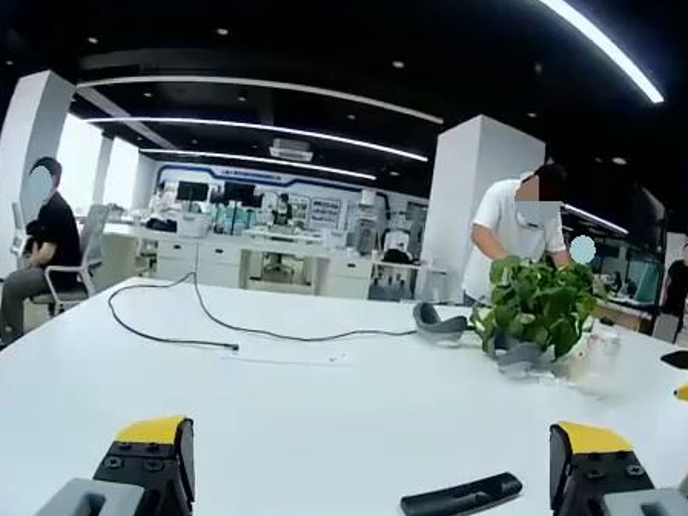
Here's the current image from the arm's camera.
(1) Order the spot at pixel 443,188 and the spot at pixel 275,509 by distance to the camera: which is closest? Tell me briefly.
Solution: The spot at pixel 275,509, by the look of it.
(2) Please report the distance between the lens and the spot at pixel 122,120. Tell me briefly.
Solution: About 3.57 m.
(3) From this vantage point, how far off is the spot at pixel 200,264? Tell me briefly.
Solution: 2.52 m or so.
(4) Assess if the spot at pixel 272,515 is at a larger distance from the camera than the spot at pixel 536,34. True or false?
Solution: False.
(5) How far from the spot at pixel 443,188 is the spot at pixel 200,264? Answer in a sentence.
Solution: That's roughly 2.76 m.
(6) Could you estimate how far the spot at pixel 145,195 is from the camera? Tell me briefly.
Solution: Somewhere near 4.45 m.
